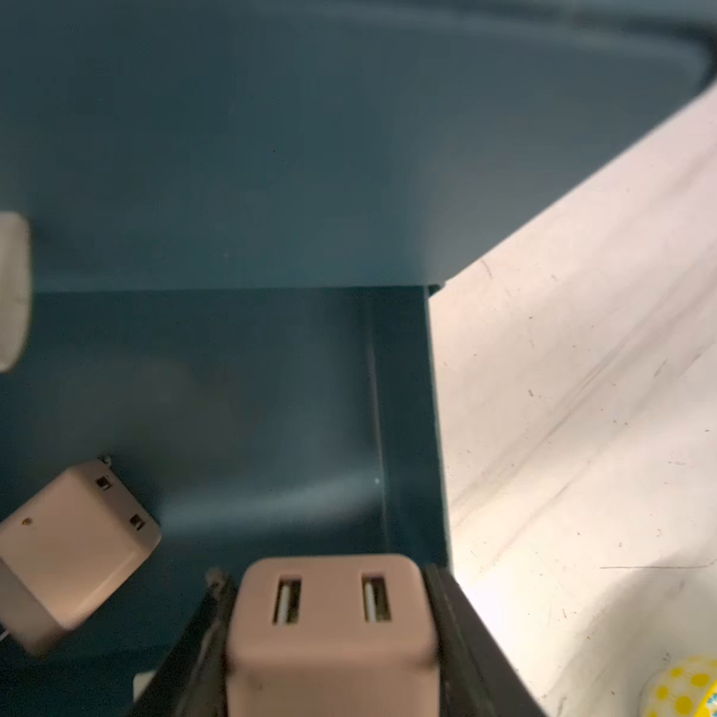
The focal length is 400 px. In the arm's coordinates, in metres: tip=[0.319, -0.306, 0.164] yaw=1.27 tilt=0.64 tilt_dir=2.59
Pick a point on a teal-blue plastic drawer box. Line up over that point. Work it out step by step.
Teal-blue plastic drawer box: pixel (254, 165)
Spot straight below the gripper: (321, 586)
Error right in the image ≈ -0.018 m
Error up in the image ≈ 0.067 m
Image right, in the arm's axes = (cos(yaw), sin(yaw)) = (cos(1.27), sin(1.27)) = (0.296, 0.955)
Image up, in the arm's axes = (-sin(yaw), cos(yaw)) = (-0.955, 0.296)
Move = error right · image right + error up · image up = -0.018 · (0.296, 0.955) + 0.067 · (-0.955, 0.296) = (-0.069, 0.003) m
Goal = tip + move = (0.319, -0.306) + (-0.069, 0.003) = (0.250, -0.303) m
Distance to move = √((-0.069)² + 0.003²) = 0.069 m
Lined up already (within 0.02 m)? 0.069 ≥ 0.02, so no
